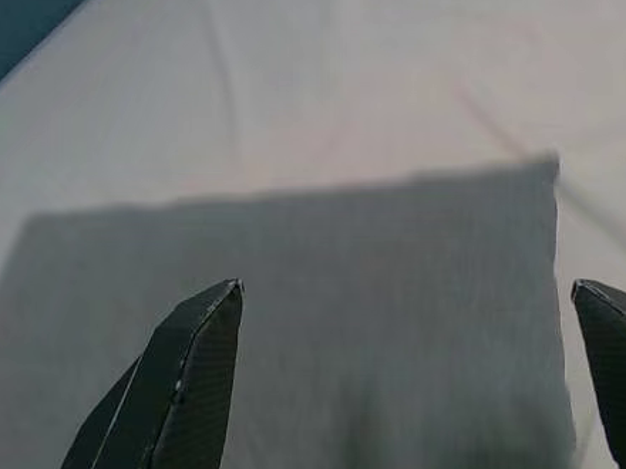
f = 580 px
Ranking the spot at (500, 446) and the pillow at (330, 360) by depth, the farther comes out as the pillow at (330, 360).
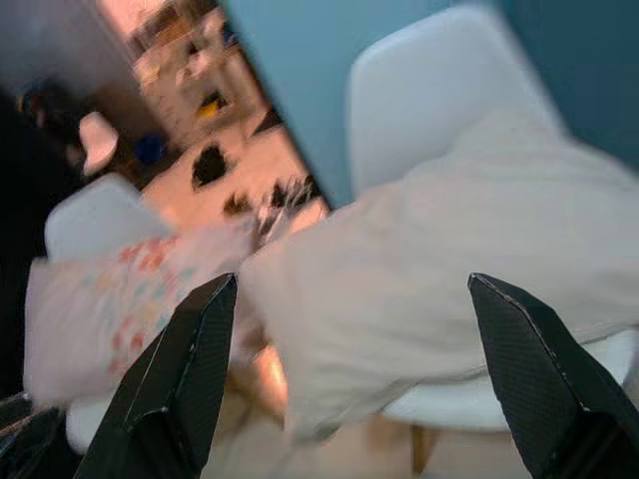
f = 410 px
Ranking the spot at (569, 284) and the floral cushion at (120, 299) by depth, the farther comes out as the floral cushion at (120, 299).
